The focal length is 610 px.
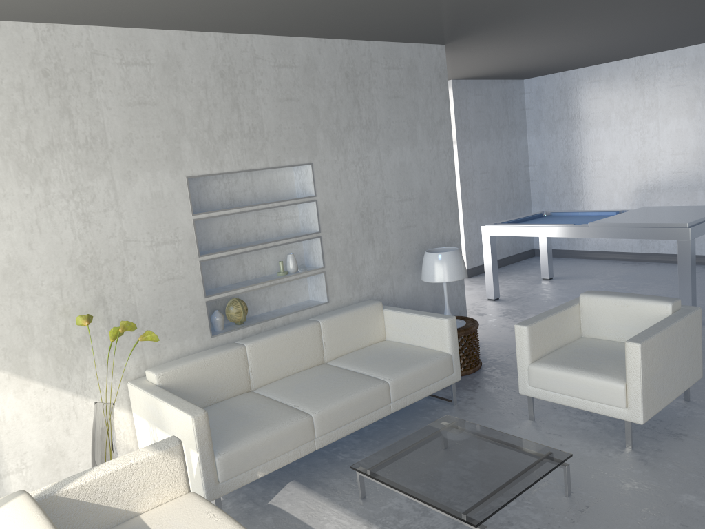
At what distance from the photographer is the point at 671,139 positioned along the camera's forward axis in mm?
7187

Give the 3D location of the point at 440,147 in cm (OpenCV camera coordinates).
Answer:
(72, -96, 501)

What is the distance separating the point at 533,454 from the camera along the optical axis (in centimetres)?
291

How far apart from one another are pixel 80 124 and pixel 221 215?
0.94 m

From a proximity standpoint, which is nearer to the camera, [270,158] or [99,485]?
[99,485]

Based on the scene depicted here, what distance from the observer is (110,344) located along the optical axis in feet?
9.96

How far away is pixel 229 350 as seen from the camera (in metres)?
3.57

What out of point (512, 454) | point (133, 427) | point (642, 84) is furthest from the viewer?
point (642, 84)

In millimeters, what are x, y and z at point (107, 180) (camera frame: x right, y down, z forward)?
(-1323, -455, 3291)

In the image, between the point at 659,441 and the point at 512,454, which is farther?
the point at 659,441

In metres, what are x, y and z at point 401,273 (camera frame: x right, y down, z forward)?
(0.38, 0.07, 4.80)

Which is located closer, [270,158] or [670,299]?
[670,299]

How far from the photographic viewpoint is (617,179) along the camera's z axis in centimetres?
776

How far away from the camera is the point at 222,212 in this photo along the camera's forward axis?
375cm

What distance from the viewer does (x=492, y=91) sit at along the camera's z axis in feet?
26.4

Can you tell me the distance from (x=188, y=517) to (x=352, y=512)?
89 centimetres

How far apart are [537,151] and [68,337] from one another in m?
7.00

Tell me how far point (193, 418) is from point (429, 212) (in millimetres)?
2798

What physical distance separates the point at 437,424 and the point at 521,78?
6245mm

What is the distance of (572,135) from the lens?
26.6ft

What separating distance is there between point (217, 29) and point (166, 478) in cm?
251

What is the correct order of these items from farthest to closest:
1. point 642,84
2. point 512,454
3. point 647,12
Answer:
point 642,84 → point 647,12 → point 512,454

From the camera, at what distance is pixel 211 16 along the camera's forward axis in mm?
3289
